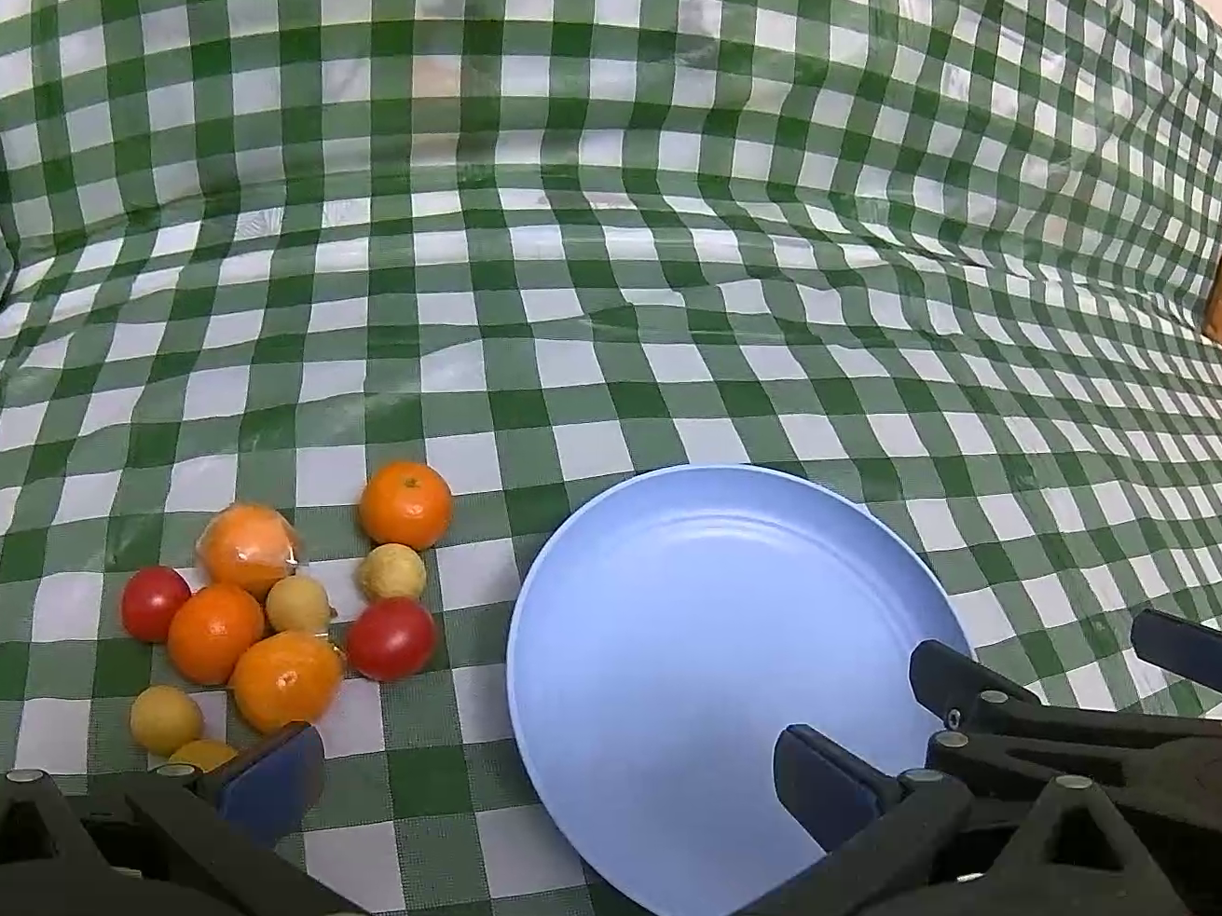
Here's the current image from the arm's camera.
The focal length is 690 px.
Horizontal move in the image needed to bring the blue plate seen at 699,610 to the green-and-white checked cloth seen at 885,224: right.
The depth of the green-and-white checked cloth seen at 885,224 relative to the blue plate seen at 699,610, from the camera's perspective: farther.
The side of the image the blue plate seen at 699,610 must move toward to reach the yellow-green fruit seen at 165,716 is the left.
